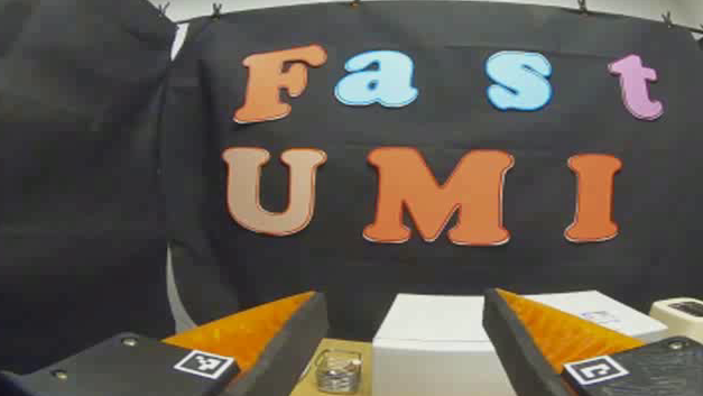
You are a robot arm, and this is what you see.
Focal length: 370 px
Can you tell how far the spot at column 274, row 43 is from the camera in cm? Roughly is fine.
107 cm.
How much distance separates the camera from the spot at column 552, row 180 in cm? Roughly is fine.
82 cm.
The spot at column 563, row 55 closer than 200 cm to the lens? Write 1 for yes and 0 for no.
1
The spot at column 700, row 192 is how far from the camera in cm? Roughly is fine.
67 cm.
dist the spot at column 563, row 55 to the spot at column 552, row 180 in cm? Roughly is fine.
42 cm.
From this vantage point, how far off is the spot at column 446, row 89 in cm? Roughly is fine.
94 cm.
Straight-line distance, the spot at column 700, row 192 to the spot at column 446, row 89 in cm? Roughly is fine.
86 cm.
